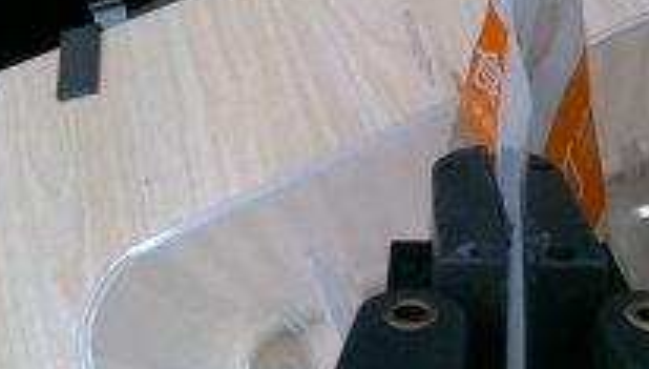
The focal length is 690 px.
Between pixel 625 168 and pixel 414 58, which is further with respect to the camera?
pixel 414 58

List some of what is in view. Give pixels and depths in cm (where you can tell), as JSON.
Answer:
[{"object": "thin packet", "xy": [534, 42]}, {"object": "bin", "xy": [212, 260], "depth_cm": 23.9}]

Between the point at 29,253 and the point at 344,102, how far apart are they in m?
0.159

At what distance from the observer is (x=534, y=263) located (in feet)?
0.244

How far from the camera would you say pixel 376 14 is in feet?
1.123

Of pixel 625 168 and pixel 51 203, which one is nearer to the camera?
pixel 625 168

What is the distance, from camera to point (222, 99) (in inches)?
13.55

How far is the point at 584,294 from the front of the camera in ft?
0.240

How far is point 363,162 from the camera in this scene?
0.219m

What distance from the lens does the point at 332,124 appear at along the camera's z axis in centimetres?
32.3

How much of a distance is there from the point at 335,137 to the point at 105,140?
0.116 meters

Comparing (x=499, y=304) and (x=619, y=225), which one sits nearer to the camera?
(x=499, y=304)

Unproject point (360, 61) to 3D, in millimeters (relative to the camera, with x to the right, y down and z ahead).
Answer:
(18, -60, 333)

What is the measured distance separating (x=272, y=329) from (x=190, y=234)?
0.264ft

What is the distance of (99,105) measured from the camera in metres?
0.361

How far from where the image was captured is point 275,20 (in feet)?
1.168

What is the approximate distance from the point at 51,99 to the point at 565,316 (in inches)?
13.52

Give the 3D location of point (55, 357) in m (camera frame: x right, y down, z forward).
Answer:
(-0.111, 0.072, 0.309)
